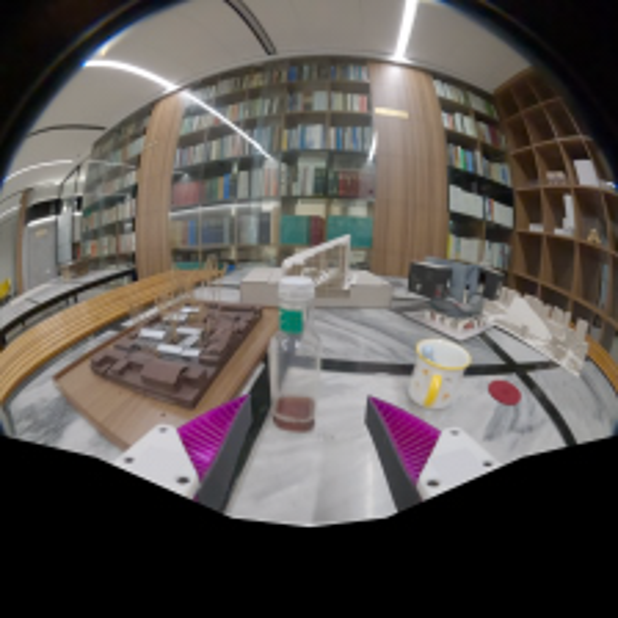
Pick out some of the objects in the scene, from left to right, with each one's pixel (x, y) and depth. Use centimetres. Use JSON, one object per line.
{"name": "wooden board", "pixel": [153, 249], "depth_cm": 255.2}
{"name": "brown architectural model", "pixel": [177, 354], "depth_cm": 40.3}
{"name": "book", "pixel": [293, 227], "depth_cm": 223.9}
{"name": "clear plastic bottle", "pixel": [296, 346], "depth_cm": 27.1}
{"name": "book", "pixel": [315, 224], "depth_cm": 220.3}
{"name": "white architectural model", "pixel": [326, 266], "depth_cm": 93.4}
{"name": "wooden board", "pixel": [412, 222], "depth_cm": 203.8}
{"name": "white yellow mug", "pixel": [434, 382], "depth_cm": 30.0}
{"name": "white architectural model", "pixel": [459, 329], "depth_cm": 62.3}

